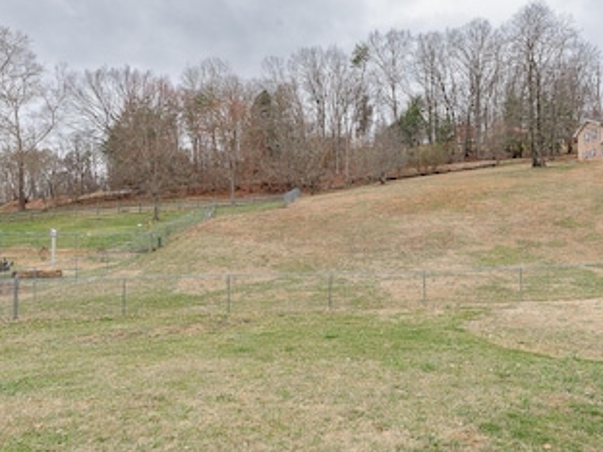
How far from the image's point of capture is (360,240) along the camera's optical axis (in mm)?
27417

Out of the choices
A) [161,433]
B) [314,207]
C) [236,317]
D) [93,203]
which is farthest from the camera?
[93,203]

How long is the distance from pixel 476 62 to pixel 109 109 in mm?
48911

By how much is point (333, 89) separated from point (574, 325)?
196 ft

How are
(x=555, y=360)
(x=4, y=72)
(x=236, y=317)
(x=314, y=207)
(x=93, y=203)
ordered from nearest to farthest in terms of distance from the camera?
(x=555, y=360) < (x=236, y=317) < (x=314, y=207) < (x=4, y=72) < (x=93, y=203)

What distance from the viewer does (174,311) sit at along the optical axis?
15.8 metres

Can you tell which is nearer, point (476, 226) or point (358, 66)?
point (476, 226)

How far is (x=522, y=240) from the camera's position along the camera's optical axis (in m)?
24.8

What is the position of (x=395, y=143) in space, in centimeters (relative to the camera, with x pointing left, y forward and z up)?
(-1044, 5587, 897)

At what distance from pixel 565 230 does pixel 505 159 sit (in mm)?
38069

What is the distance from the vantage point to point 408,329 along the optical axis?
11.8 meters

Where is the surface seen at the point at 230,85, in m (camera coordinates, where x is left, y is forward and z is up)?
(8.55, 69.46, 18.15)

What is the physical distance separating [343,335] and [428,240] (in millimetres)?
15865

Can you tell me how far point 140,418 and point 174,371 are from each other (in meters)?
2.14

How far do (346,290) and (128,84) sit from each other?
62.7m

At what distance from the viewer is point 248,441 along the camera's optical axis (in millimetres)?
5975

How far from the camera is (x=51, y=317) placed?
15.6 metres

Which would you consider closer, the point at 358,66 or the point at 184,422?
the point at 184,422

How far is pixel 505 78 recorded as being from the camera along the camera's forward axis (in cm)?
6360

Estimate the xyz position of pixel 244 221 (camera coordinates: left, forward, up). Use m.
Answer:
(3.36, 34.35, 0.34)

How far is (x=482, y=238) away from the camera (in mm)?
25643

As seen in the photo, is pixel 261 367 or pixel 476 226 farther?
pixel 476 226

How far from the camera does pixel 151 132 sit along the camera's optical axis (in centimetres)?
6288
